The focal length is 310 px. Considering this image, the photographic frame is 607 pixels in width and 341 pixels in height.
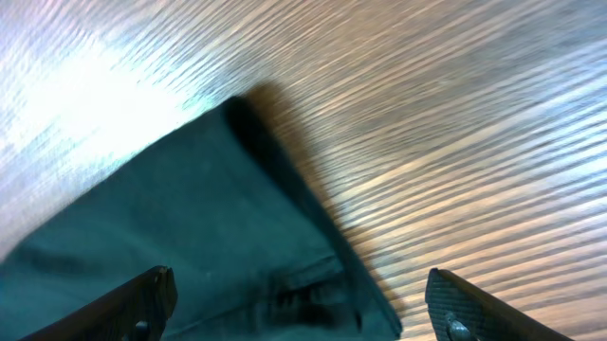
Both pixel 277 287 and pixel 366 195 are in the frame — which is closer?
pixel 366 195

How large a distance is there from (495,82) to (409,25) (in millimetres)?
42

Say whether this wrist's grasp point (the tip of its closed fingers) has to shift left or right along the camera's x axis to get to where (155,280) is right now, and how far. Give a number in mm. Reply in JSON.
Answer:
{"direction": "left", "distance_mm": 40}

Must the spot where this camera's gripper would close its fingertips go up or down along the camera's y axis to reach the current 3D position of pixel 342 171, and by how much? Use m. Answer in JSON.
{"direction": "up", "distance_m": 0.034}

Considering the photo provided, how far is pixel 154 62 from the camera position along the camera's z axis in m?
0.151

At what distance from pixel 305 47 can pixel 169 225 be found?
13.0 cm

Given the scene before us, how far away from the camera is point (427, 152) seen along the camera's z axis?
0.458ft

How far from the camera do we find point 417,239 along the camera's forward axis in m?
0.158

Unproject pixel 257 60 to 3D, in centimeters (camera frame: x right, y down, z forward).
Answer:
(-2.0, -5.0, 14.0)

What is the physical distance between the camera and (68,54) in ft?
0.522

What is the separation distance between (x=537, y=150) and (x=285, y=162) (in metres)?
0.111

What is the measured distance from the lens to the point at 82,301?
232 mm

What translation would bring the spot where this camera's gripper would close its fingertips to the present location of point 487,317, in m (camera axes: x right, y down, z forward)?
(0.041, -0.003, -0.029)

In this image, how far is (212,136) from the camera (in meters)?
0.153

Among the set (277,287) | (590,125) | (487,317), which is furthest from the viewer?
(277,287)

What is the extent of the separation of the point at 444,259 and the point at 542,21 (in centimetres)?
11.3

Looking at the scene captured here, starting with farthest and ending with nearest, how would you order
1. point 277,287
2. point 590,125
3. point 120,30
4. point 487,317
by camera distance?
point 277,287 → point 120,30 → point 590,125 → point 487,317

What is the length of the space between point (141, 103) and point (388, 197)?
137mm

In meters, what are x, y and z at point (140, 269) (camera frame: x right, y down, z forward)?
(-0.107, 0.067, 0.205)

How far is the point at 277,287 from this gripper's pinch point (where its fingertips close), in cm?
10.0

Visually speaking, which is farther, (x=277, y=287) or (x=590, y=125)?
(x=277, y=287)

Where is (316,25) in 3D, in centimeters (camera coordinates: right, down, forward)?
(0.7, -6.1, 12.8)

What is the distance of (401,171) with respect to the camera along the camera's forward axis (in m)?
0.146

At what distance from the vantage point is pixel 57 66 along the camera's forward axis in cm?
16.4

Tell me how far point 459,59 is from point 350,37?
0.146ft

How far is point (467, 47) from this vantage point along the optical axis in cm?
12.0

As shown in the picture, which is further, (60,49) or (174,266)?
(174,266)
